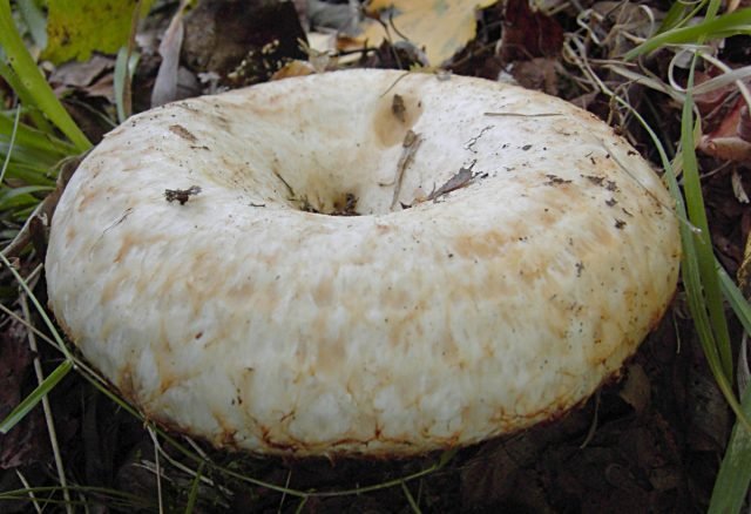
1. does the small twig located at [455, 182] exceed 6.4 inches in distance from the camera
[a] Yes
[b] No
[a] Yes
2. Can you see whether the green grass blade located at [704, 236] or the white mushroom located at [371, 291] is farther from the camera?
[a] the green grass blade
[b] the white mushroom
[a] the green grass blade
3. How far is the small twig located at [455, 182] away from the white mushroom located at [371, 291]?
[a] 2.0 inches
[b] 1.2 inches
[a] 2.0 inches
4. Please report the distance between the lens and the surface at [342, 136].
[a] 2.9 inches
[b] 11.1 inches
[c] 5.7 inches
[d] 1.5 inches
[b] 11.1 inches
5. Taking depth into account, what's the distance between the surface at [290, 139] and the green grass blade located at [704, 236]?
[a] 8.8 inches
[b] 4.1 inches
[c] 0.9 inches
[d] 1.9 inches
[b] 4.1 inches
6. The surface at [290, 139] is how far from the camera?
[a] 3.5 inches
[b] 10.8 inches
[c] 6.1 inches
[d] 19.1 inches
[b] 10.8 inches
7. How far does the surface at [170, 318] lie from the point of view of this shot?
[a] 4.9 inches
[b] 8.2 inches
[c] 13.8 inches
[b] 8.2 inches
